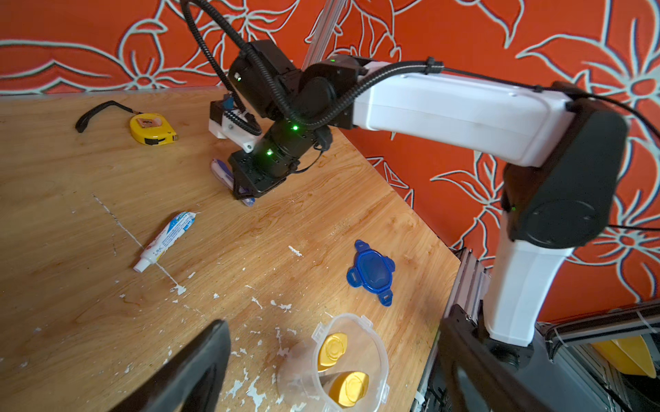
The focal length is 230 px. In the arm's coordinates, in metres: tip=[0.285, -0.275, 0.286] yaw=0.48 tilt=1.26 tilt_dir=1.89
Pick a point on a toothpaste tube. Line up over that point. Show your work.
Toothpaste tube: at (184, 219)
Going straight down, the gripper lands at: (231, 393)
Offset right in the image: about -0.123 m
Offset up in the image: about 0.184 m
Image right, in the arm's axes = (cos(yaw), sin(yaw)) = (cos(0.48), sin(0.48)) = (0.887, 0.462)
Image up, in the arm's axes = (-sin(yaw), cos(yaw)) = (-0.462, 0.887)
Move = offset right * image right + offset up * image up = -0.123 * (0.887, 0.462) + 0.184 * (-0.462, 0.887) = (-0.194, 0.106) m
Target = tip + move = (0.285, -0.275) + (-0.194, 0.106) = (0.091, -0.169) m
Length of the move = sqrt((-0.194)^2 + 0.106^2) = 0.221 m
Already lined up (within 0.02 m)? 0.221 >= 0.02, so no
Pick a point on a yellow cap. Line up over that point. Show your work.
Yellow cap: at (349, 387)
Going straight down, the gripper lands at: (231, 393)
Offset right in the image: about 0.092 m
Offset up in the image: about -0.001 m
Image right, in the arm's axes = (cos(yaw), sin(yaw)) = (cos(0.48), sin(0.48)) = (0.887, 0.462)
Image up, in the arm's axes = (-sin(yaw), cos(yaw)) = (-0.462, 0.887)
Move = offset right * image right + offset up * image up = 0.092 * (0.887, 0.462) + (-0.001) * (-0.462, 0.887) = (0.082, 0.042) m
Target = tip + move = (0.285, -0.275) + (0.082, 0.042) = (0.367, -0.233) m
Length of the move = sqrt(0.082^2 + 0.042^2) = 0.092 m
Already lined up (within 0.02 m)? 0.092 >= 0.02, so no
